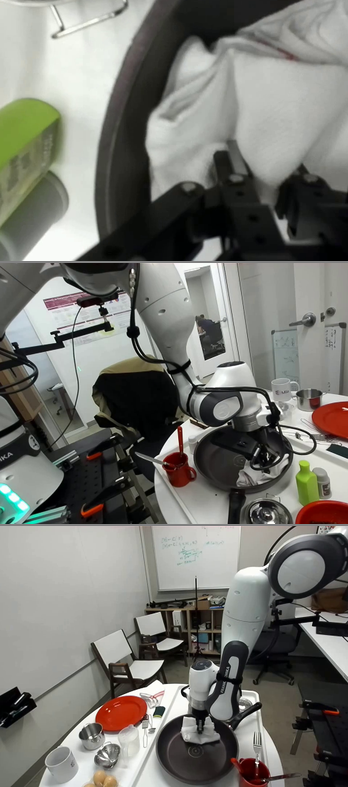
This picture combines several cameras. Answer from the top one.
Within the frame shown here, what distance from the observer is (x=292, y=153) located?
0.139 metres

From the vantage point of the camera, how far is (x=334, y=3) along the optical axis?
144mm

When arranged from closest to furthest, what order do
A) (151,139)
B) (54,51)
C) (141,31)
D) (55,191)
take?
(141,31) → (151,139) → (54,51) → (55,191)

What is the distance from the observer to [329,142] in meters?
0.153

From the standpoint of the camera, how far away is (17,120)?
0.171 meters

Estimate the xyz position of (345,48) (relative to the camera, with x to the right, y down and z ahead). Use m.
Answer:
(0.077, -0.037, 0.143)

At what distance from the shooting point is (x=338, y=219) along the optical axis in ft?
0.315

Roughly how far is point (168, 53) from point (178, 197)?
0.066 m

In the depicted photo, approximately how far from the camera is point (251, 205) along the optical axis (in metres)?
0.103

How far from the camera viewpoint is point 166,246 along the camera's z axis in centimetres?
9.8

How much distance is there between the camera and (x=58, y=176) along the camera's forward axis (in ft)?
0.691

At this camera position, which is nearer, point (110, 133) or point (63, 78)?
point (110, 133)

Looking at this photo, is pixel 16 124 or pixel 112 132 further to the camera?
pixel 16 124

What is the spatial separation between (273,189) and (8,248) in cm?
13.2

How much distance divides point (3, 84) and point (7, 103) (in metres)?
0.011

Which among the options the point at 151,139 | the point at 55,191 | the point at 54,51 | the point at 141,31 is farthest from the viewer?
the point at 55,191

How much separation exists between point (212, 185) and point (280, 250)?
71mm

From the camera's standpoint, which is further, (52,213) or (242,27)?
(52,213)

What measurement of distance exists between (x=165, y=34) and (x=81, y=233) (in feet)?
0.499

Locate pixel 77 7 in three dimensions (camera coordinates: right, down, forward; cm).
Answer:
(-4.8, -6.2, 16.8)

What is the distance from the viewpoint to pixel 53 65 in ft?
0.601

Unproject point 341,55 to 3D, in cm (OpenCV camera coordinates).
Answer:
(7.5, -3.4, 14.4)

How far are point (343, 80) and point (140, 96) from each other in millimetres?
88
